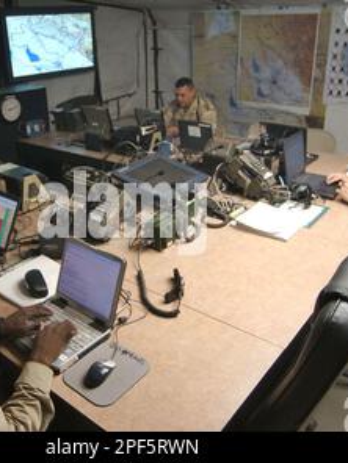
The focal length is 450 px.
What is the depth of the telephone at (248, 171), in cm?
253.1
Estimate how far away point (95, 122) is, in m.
3.522
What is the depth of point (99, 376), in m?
1.313
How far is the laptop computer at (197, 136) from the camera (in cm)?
322.3
